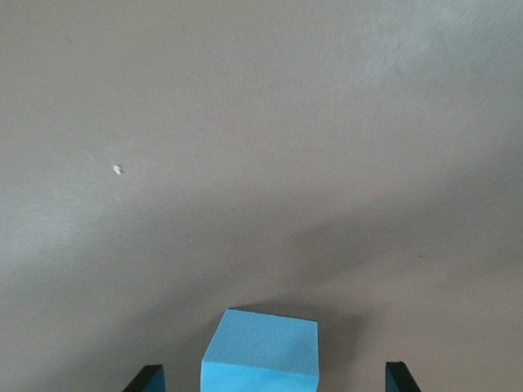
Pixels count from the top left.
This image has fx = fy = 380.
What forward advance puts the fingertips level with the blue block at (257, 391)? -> Around 2 cm.
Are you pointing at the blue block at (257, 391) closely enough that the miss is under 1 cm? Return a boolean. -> False
